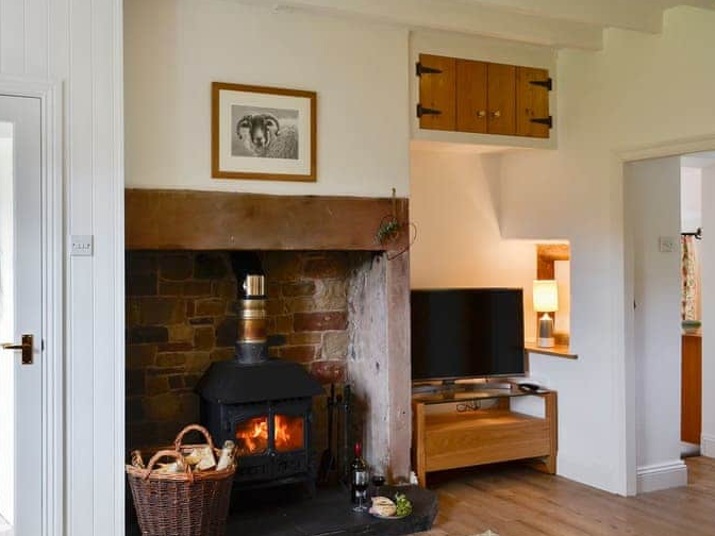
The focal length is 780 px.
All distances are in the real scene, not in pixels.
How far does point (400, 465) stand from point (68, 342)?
2039 millimetres

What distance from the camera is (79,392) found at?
3.52 m

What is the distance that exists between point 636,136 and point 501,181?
1.23 m

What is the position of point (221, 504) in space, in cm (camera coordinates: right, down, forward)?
(-63, 109, 360)

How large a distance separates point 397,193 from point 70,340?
2.00m

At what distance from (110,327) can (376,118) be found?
6.29ft

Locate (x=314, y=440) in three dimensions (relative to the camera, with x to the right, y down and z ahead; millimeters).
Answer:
(-265, 1063, 4799)

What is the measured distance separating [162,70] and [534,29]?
226 cm

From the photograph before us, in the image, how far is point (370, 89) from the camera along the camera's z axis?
4.50 metres

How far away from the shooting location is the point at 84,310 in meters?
3.53

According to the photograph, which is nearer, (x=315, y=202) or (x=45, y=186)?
(x=45, y=186)

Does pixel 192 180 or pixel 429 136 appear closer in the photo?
pixel 192 180

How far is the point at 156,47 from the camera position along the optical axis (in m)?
3.95

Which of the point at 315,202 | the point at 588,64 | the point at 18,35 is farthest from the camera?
the point at 588,64

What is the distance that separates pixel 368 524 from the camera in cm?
398

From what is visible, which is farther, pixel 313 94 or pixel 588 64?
pixel 588 64

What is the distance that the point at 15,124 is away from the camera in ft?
11.3

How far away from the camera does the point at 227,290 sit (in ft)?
15.0

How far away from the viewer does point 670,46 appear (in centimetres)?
454

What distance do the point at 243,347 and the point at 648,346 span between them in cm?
262

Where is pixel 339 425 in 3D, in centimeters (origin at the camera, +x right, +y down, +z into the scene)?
(-11, 98, 486)

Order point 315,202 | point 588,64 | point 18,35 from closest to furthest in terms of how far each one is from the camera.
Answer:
point 18,35 → point 315,202 → point 588,64

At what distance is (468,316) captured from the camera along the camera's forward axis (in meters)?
5.29
